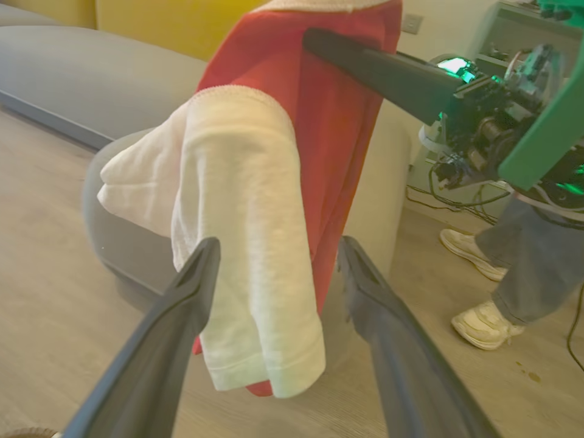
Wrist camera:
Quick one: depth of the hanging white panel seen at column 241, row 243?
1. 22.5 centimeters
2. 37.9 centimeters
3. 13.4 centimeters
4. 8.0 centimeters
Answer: 3. 13.4 centimeters
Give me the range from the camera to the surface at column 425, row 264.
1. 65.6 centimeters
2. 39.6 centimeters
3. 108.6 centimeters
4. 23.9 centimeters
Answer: 3. 108.6 centimeters
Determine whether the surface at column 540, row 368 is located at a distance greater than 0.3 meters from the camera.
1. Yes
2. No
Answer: 1. Yes
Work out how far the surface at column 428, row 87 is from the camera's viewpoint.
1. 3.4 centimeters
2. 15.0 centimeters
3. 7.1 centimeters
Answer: 2. 15.0 centimeters
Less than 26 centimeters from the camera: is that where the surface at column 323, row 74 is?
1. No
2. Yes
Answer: 2. Yes
